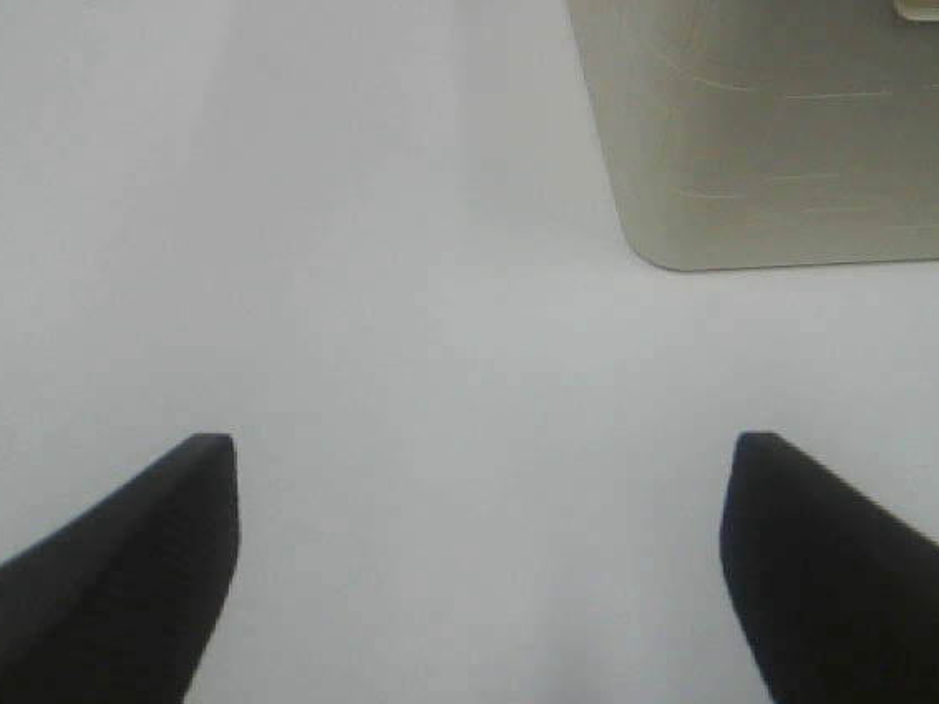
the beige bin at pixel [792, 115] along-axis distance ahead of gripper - 26.4 centimetres
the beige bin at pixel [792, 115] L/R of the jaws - right
